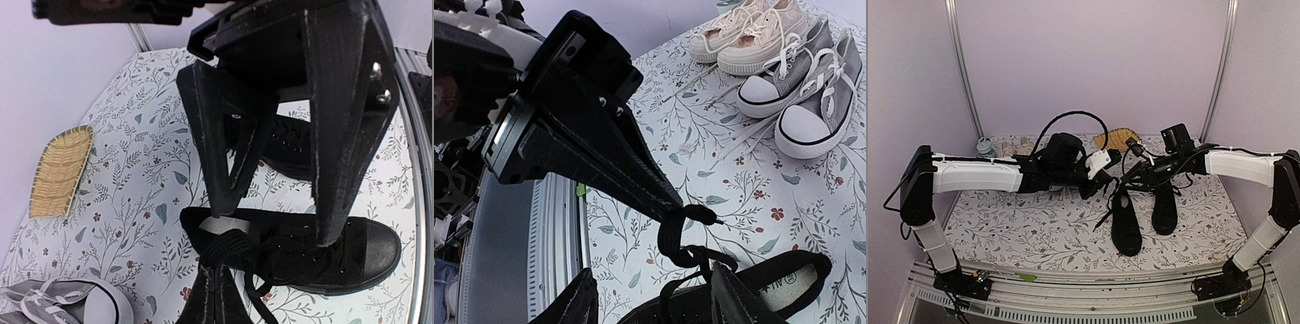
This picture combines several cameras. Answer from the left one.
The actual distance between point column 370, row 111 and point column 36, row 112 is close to 58.3 centimetres.
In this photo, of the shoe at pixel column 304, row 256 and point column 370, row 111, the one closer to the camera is point column 370, row 111.
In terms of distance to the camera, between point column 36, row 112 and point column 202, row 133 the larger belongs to point column 36, row 112.
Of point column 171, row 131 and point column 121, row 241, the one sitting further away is point column 171, row 131.
